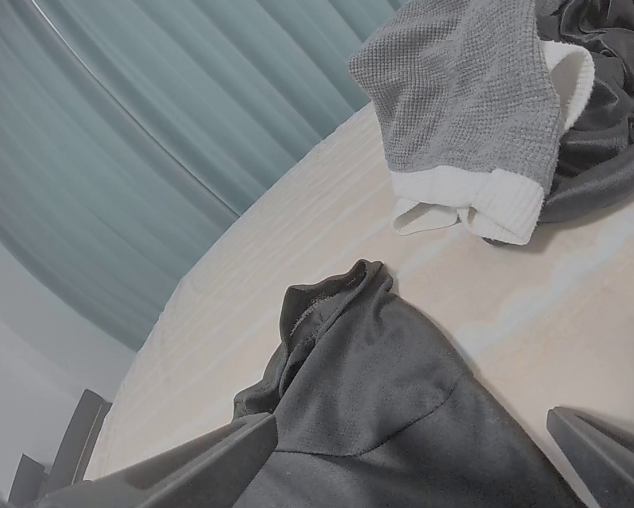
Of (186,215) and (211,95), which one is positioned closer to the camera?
(211,95)

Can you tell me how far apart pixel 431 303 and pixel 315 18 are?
1.395 metres

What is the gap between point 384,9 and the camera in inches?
41.27

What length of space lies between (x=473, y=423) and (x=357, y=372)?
7.0 centimetres

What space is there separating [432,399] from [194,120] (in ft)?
5.202

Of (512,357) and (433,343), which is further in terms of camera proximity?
(433,343)

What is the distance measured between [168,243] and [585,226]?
6.353ft

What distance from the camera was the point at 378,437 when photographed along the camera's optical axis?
0.108 meters

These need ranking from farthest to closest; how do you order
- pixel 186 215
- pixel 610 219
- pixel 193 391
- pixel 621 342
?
pixel 186 215 > pixel 193 391 > pixel 610 219 > pixel 621 342

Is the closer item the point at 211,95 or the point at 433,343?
the point at 433,343

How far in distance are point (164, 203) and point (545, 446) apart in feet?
6.026

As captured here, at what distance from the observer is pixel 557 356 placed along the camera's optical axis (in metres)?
0.078

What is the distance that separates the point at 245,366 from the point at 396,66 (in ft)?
0.920

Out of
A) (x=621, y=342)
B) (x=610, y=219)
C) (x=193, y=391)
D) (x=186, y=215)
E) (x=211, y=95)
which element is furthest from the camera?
(x=186, y=215)

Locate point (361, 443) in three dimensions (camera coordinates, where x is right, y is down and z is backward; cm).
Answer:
(1.5, 8.1, -11.3)

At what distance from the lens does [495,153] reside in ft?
0.408

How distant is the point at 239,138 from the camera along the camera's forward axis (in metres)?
1.404

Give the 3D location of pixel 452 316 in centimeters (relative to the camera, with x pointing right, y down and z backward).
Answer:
(6.4, 3.0, -13.0)

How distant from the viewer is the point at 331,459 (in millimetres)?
121

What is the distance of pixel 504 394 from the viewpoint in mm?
86

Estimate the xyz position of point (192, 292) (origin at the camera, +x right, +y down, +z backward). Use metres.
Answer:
(-0.375, 0.110, -0.892)

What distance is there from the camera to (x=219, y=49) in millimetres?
1193

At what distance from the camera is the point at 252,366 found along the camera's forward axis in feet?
0.854
